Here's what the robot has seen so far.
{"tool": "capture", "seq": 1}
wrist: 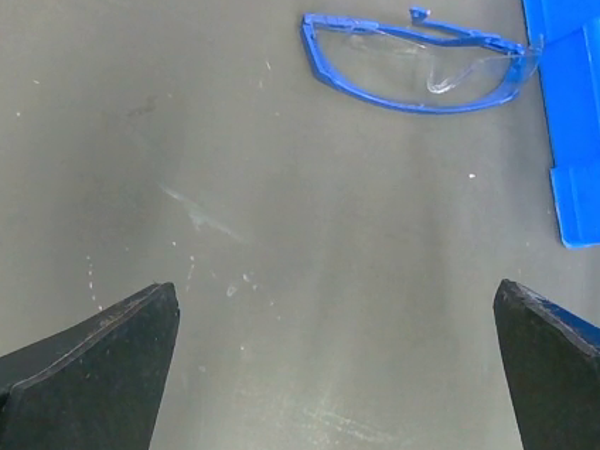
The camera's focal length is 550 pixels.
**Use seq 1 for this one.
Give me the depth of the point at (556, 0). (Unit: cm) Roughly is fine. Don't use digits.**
thirty-three centimetres

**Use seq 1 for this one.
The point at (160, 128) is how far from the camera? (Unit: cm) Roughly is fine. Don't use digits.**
thirty centimetres

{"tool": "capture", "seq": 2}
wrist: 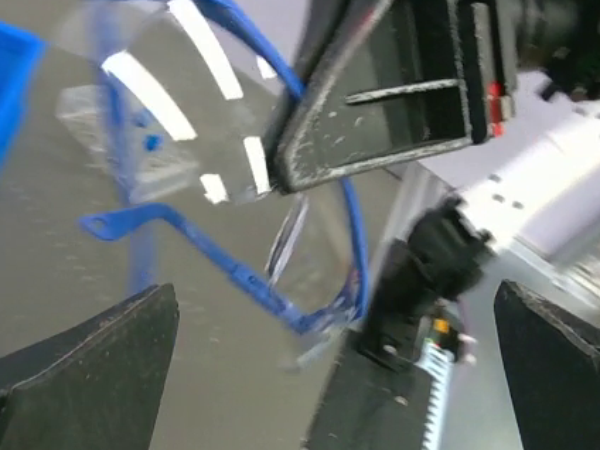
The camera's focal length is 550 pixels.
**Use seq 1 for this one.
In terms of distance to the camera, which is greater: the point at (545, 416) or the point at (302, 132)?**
the point at (302, 132)

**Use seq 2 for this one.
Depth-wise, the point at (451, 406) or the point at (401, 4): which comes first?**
the point at (401, 4)

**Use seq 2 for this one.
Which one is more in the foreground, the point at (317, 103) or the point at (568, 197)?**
the point at (317, 103)

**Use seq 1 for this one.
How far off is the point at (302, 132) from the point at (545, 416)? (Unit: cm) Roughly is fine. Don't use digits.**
twenty-three centimetres

